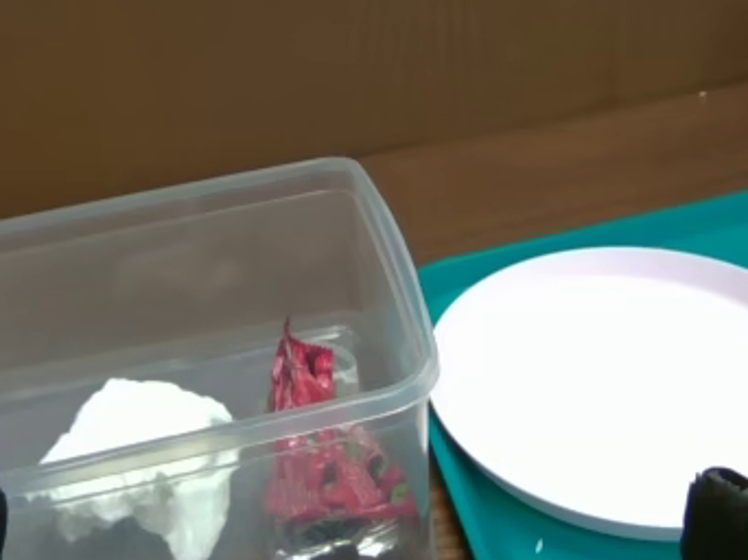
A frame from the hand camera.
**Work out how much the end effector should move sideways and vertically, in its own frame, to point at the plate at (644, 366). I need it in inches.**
Right 5.6 inches, then down 5.0 inches

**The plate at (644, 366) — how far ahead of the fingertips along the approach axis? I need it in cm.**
~20.7 centimetres

